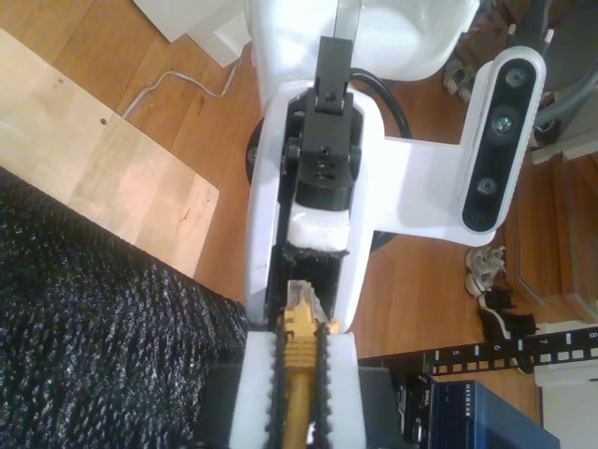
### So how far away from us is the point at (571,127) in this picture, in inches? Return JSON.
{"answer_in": 189.9}

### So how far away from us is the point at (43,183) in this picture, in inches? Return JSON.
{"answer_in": 24.2}

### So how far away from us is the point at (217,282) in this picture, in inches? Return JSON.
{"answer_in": 80.7}

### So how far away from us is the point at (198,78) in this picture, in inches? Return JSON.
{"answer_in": 85.8}

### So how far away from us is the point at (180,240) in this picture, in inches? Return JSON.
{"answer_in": 29.4}

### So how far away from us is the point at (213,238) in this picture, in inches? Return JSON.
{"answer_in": 81.6}

